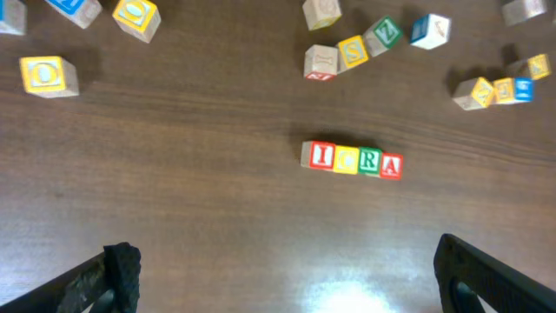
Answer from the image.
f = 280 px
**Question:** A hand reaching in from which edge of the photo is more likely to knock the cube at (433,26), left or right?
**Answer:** right

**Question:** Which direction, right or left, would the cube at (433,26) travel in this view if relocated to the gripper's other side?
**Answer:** left

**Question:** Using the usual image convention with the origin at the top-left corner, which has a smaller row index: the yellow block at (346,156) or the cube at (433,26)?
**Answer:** the cube

